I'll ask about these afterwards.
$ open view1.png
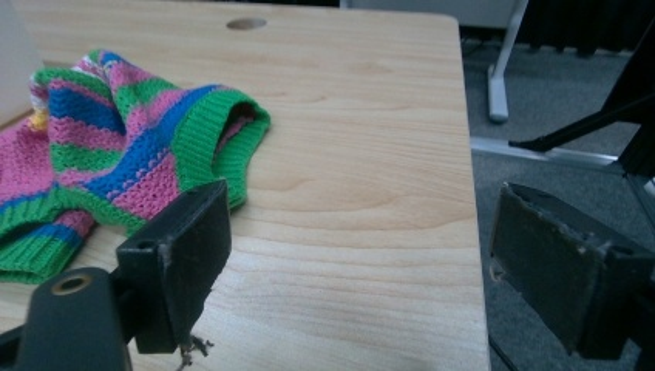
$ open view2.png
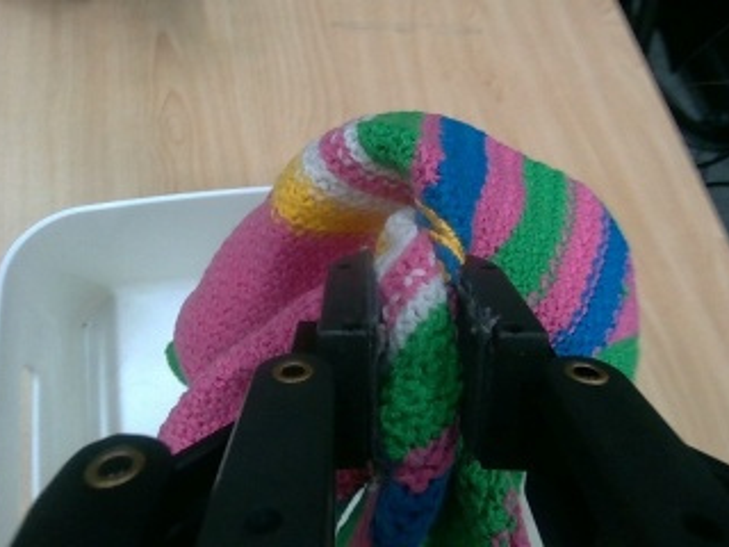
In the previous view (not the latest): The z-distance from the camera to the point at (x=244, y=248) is 16.3 centimeters.
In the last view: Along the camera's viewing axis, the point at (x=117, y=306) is 30.0 centimeters out.
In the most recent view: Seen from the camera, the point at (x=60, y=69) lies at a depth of 35.1 centimeters.
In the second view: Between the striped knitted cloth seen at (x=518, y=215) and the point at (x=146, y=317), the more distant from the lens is the point at (x=146, y=317).
